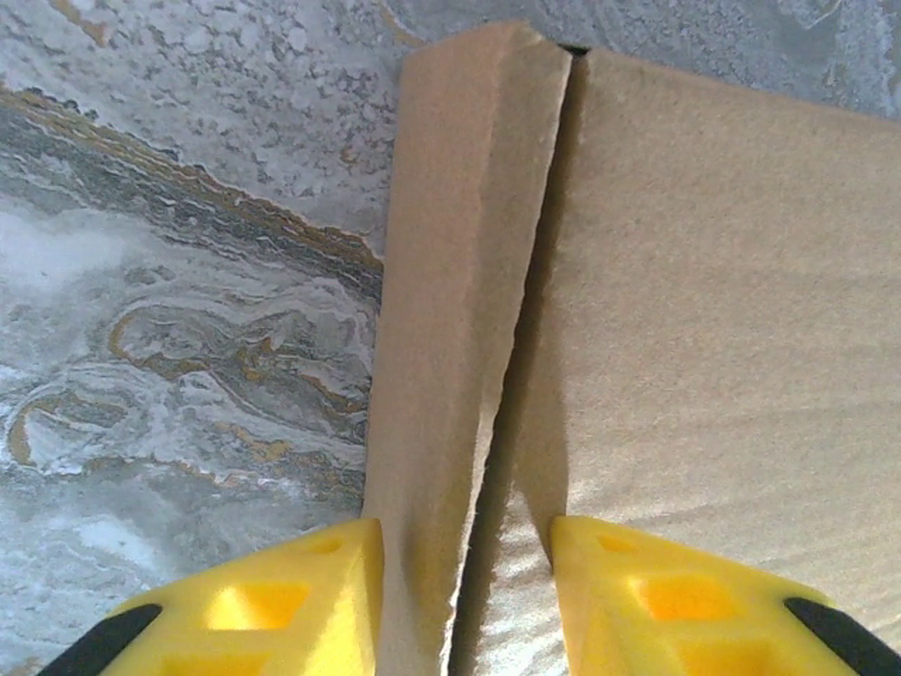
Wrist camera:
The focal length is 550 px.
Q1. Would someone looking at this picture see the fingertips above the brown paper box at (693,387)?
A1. No.

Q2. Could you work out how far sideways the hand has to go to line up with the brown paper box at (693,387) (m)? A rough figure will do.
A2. 0.04 meters to the right.

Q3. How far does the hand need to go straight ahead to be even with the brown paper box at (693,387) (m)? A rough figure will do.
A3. About 0.02 meters.

